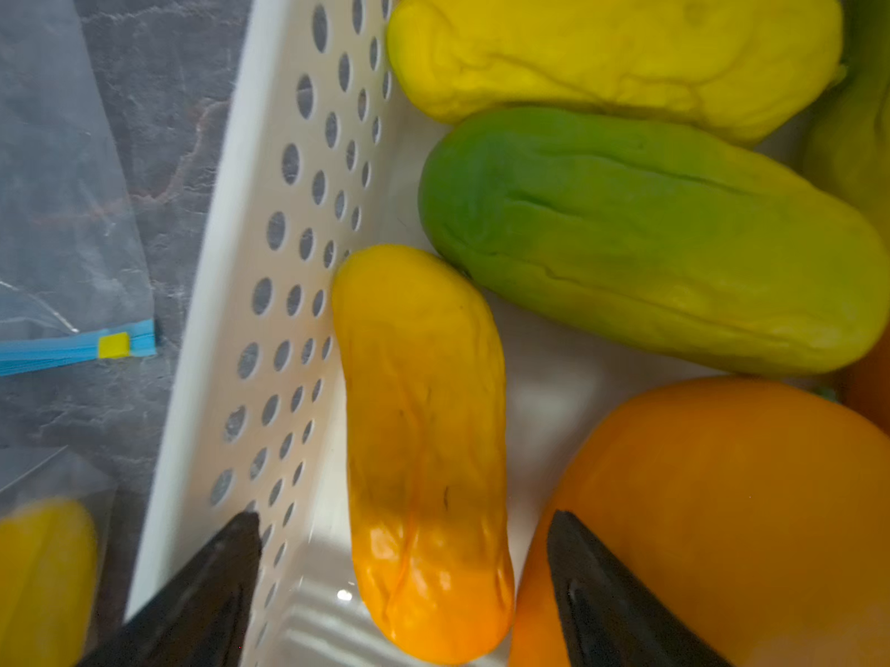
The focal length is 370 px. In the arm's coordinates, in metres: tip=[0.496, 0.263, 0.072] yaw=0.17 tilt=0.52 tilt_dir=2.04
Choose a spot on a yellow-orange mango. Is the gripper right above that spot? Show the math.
Yellow-orange mango: pixel (420, 432)
Going straight down, the gripper lands at: (402, 532)
Gap right in the picture ~ 0.004 m
Gap up in the picture ~ 0.025 m
Picture right, in the arm's axes = (cos(yaw), sin(yaw)) = (cos(0.17), sin(0.17)) = (0.986, 0.169)
Picture up, in the arm's axes = (-sin(yaw), cos(yaw)) = (-0.169, 0.986)
Move = gap right * picture right + gap up * picture up = 0.004 * (0.986, 0.169) + 0.025 * (-0.169, 0.986) = (0.000, 0.025) m
Goal = tip + move = (0.496, 0.263) + (0.000, 0.025) = (0.496, 0.288) m
Length of the move = sqrt(0.000**2 + 0.025**2) = 0.025 m
Lined up (within 0.02 m)? 0.025 >= 0.02, so no
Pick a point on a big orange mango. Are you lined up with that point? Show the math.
Big orange mango: pixel (729, 521)
Going straight down, the gripper lands at: (402, 532)
Gap right in the picture ~ 0.071 m
Gap up in the picture ~ 0.011 m
Picture right, in the arm's axes = (cos(yaw), sin(yaw)) = (cos(0.17), sin(0.17)) = (0.986, 0.169)
Picture up, in the arm's axes = (-sin(yaw), cos(yaw)) = (-0.169, 0.986)
Move = gap right * picture right + gap up * picture up = 0.071 * (0.986, 0.169) + 0.011 * (-0.169, 0.986) = (0.068, 0.023) m
Goal = tip + move = (0.496, 0.263) + (0.068, 0.023) = (0.564, 0.286) m
Length of the move = sqrt(0.068**2 + 0.023**2) = 0.072 m
Lined up (within 0.02 m)? 0.072 >= 0.02, so no
